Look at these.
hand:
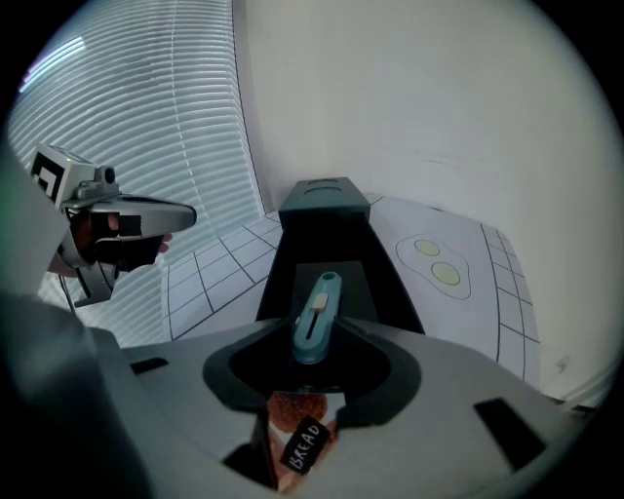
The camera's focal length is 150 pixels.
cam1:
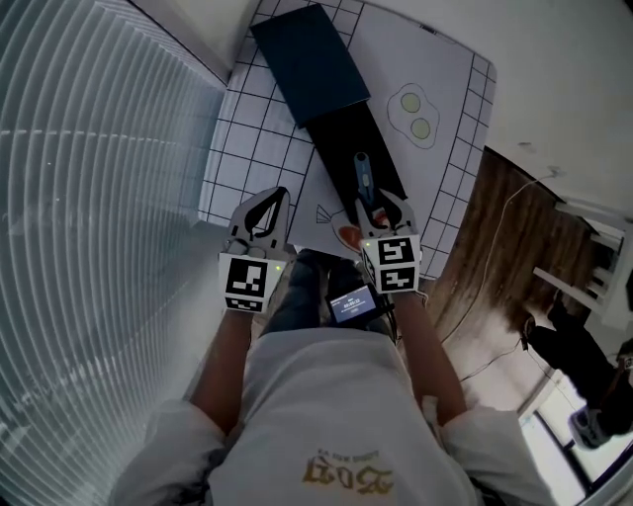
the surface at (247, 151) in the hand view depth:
12.8 inches.
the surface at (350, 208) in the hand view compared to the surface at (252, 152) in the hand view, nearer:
The surface at (350, 208) in the hand view.
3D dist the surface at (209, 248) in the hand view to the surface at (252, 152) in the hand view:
10.0 inches.
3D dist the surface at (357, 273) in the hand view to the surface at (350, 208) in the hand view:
3.9 inches.
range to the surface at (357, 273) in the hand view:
8.2 inches.
